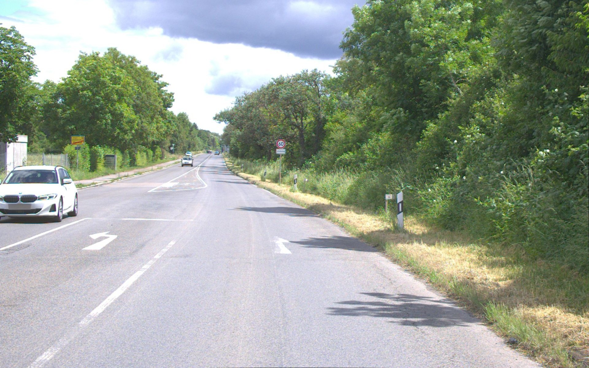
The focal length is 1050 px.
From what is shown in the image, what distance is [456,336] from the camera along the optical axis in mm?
9469

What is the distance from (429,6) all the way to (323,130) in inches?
1800

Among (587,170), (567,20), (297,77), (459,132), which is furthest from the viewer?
(297,77)

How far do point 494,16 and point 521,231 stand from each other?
19847 millimetres

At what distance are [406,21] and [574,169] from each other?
68.4 ft

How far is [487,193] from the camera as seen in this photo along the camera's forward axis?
67.8ft

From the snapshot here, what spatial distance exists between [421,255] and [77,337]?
8338mm

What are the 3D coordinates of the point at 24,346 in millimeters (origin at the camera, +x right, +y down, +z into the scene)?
(-2167, 1337, 8493)

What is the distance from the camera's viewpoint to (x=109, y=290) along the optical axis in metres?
12.2

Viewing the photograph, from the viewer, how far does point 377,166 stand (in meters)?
46.9

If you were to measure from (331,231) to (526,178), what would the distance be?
7536 millimetres

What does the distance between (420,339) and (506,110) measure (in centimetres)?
1845

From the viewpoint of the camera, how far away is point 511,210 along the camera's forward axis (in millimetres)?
18427

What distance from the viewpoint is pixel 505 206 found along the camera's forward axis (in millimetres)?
18525

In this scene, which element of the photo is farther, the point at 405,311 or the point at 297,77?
the point at 297,77

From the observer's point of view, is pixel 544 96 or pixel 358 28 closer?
pixel 544 96

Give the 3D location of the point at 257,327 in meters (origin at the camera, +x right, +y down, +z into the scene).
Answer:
(-0.33, 1.35, 9.70)

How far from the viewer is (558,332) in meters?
9.02

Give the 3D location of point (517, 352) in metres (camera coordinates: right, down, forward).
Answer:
(1.87, 1.42, 8.72)

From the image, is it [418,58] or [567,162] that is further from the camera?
[418,58]

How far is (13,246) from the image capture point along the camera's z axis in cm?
1857

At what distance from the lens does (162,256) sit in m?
16.8

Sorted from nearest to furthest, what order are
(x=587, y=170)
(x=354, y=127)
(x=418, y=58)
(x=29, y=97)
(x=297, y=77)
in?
1. (x=587, y=170)
2. (x=418, y=58)
3. (x=29, y=97)
4. (x=354, y=127)
5. (x=297, y=77)
